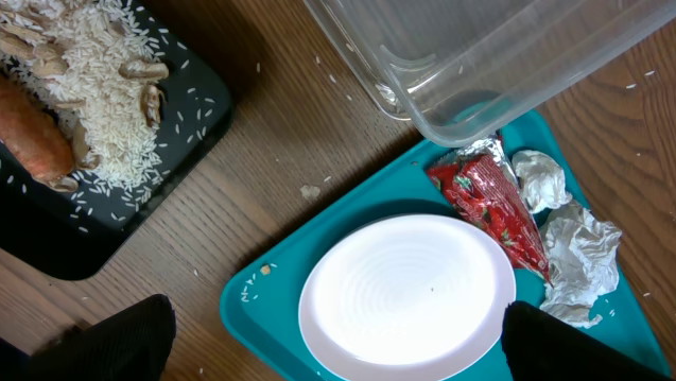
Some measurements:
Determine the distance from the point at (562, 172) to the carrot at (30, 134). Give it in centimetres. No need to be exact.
35 centimetres
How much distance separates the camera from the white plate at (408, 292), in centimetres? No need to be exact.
30 centimetres
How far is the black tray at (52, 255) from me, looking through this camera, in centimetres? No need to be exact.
25 centimetres
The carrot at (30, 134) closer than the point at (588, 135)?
yes
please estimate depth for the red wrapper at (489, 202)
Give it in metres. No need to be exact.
0.25 metres
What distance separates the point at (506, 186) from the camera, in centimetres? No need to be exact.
25 centimetres
